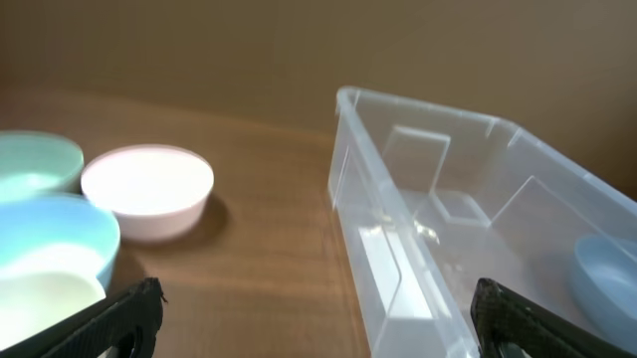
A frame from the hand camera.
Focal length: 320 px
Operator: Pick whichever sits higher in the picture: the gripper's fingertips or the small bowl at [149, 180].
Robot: The small bowl at [149, 180]
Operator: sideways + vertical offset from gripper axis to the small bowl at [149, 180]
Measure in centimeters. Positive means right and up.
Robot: [-19.7, -9.3]
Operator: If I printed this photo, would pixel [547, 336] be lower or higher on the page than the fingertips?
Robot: Lower
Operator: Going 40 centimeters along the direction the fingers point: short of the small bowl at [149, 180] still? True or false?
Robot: False
